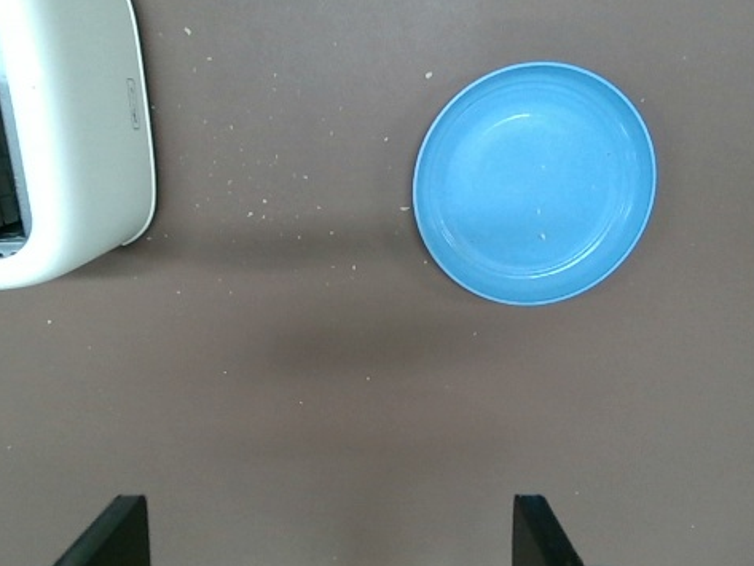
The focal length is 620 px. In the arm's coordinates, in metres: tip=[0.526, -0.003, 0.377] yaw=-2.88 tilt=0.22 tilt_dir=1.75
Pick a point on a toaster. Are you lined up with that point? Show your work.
Toaster: pixel (18, 19)
Where the gripper would land: (367, 213)
Gap right in the image ≈ -0.189 m
Gap up in the image ≈ 0.146 m
Image right, in the arm's axes = (cos(yaw), sin(yaw)) = (cos(-2.88), sin(-2.88)) = (-0.966, -0.259)
Image up, in the arm's axes = (-sin(yaw), cos(yaw)) = (0.259, -0.966)
Move = gap right × image right + gap up × image up = -0.189 × (-0.966, -0.259) + 0.146 × (0.259, -0.966) = (0.220, -0.092) m
Goal = tip + move = (0.526, -0.003) + (0.220, -0.092) = (0.746, -0.095) m
Distance to move = √(0.220² + (-0.092)²) = 0.238 m
Lined up (within 0.02 m)? 0.238 ≥ 0.02, so no
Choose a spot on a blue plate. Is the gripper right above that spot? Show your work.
Blue plate: pixel (534, 180)
Where the gripper would land: (367, 213)
Gap right in the image ≈ 0.142 m
Gap up in the image ≈ 0.026 m
Image right, in the arm's axes = (cos(yaw), sin(yaw)) = (cos(-2.88), sin(-2.88)) = (-0.966, -0.259)
Image up, in the arm's axes = (-sin(yaw), cos(yaw)) = (0.259, -0.966)
Move = gap right × image right + gap up × image up = 0.142 × (-0.966, -0.259) + 0.026 × (0.259, -0.966) = (-0.130, -0.062) m
Goal = tip + move = (0.526, -0.003) + (-0.130, -0.062) = (0.396, -0.065) m
Distance to move = √((-0.130)² + (-0.062)²) = 0.144 m
Lined up (within 0.02 m)? 0.144 ≥ 0.02, so no
